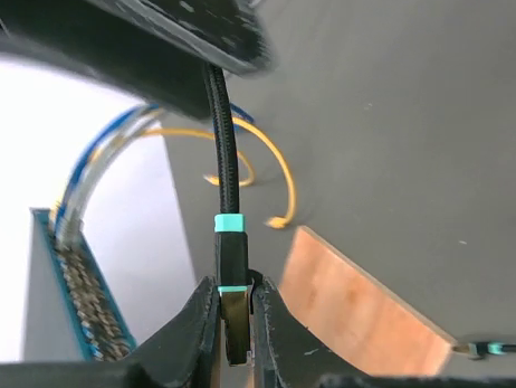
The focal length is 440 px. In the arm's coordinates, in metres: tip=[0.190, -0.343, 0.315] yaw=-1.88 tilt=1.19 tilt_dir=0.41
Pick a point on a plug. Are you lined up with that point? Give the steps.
Plug: at (232, 300)
Spot straight below the gripper: right of the picture
Gap right in the picture ≈ 0.020 m (measured in the arm's xy plane; from this camera angle, the point appears left of the landing spot)
Gap up in the picture ≈ 0.002 m
Picture right, in the arm's axes = (cos(yaw), sin(yaw)) = (cos(-1.88), sin(-1.88)) = (-0.304, -0.953)
Picture up, in the arm's axes = (-sin(yaw), cos(yaw)) = (0.953, -0.304)
Move = gap right · picture right + gap up · picture up = 0.020 · (-0.304, -0.953) + 0.002 · (0.953, -0.304) = (-0.004, -0.020) m
Goal = tip + move = (0.190, -0.343) + (-0.004, -0.020) = (0.186, -0.363) m
Distance to move = √((-0.004)² + (-0.020)²) = 0.02040 m
Lined up (within 0.02 m)? 0.02040 ≥ 0.02, so no
